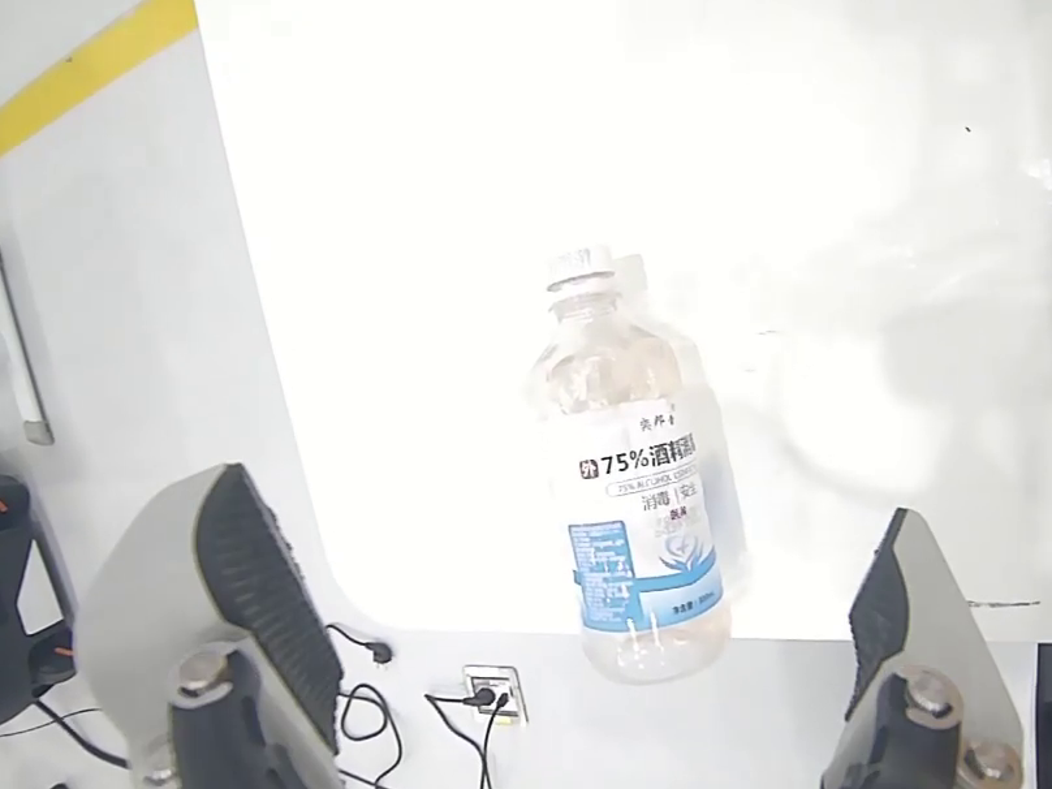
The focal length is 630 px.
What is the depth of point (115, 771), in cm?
183.0
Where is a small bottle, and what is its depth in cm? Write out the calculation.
Location: (630, 586)
Opposite edges: (580, 250), (669, 679)
Size in the image = √((669 − 580)² + (679 − 250)²) = 438 px
True size ≈ 19.1 cm
Distance = focal length × true size ÷ size in the image = 630 × 19.1 ÷ 438 = 27.5 cm
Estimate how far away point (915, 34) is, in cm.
21.8
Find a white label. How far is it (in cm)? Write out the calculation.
Location: (630, 491)
Opposite edges: (615, 408), (655, 627)
Size in the image = √((655 − 615)² + (627 − 408)²) = 223 px
True size ≈ 9.0 cm
Distance = focal length × true size ÷ size in the image = 630 × 9.0 ÷ 223 = 25.4 cm
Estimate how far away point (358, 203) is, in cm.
32.1
